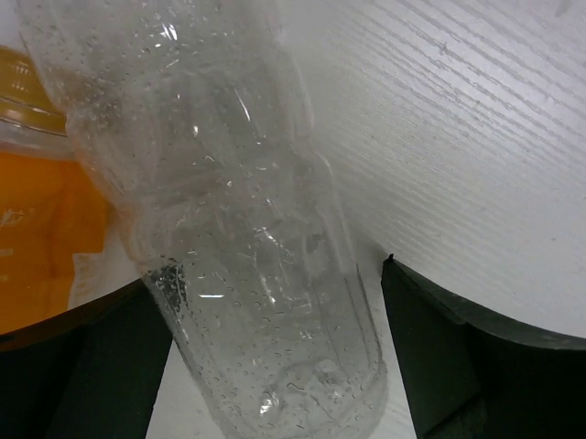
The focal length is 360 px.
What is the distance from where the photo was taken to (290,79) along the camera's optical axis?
127 millimetres

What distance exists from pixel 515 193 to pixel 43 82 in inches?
6.50

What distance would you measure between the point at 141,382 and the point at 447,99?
13.7cm

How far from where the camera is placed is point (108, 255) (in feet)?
0.475

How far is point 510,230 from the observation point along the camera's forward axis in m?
0.140

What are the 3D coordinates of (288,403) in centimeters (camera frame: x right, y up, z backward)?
(-0.2, -7.7, -15.2)

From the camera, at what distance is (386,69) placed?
124 mm

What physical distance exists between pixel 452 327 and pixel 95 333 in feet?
0.273

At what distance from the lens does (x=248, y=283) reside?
0.138 meters

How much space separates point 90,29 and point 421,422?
163mm

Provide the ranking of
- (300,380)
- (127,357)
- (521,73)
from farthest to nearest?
(300,380)
(521,73)
(127,357)

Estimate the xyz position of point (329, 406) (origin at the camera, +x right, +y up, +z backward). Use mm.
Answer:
(15, -81, -157)

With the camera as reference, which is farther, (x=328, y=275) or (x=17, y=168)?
(x=328, y=275)

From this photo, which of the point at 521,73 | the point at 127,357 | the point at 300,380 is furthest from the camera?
the point at 300,380

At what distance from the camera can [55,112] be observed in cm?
11.3

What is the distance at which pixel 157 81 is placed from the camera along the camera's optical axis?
12.1 cm

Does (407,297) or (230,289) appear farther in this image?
(230,289)

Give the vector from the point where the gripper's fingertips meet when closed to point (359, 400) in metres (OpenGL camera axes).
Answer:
(0.035, -0.063, -0.017)

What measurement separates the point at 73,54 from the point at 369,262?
0.132 meters

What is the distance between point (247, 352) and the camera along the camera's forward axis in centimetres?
14.6

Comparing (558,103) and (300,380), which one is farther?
(300,380)

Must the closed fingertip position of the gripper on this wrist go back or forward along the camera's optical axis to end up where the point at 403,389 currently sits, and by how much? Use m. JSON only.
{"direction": "forward", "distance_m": 0.024}

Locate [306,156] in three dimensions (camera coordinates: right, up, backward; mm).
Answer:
(4, 24, -134)

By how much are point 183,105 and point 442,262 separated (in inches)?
4.55

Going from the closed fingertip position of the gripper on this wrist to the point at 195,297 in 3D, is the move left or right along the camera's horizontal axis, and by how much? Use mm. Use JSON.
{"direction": "left", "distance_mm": 33}

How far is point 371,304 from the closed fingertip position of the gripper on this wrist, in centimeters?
4.2

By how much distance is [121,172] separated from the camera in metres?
0.125
